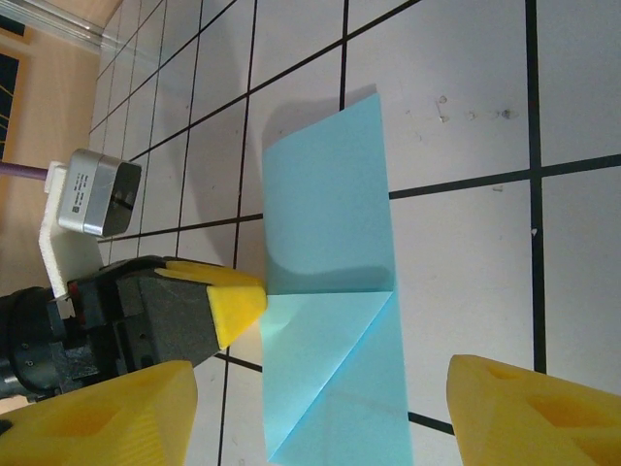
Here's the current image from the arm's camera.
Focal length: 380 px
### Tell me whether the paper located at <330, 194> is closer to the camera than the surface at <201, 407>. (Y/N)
Y

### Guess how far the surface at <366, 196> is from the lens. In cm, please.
20.0 cm, roughly.

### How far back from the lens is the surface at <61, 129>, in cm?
Its depth is about 71.1 cm.

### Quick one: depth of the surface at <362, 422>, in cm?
Close to 18.4 cm.

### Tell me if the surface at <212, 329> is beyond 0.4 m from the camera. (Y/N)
N

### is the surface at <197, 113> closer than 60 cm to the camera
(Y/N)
Y

